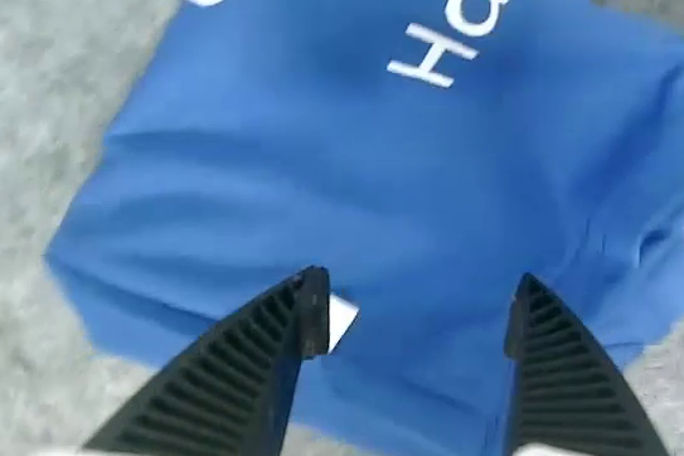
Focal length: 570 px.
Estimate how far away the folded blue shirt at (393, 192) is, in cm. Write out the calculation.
Real size ≈ 17.3 cm
Edges: (152, 63), (661, 336)
Apparent size = sqrt((661 - 152)^2 + (336 - 63)^2) = 578 px
Distance from the camera = focal length * real size / apparent size = 570 * 17.3 / 578 = 17.1 cm
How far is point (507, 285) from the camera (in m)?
0.175
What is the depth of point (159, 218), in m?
0.173
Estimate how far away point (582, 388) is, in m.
0.091
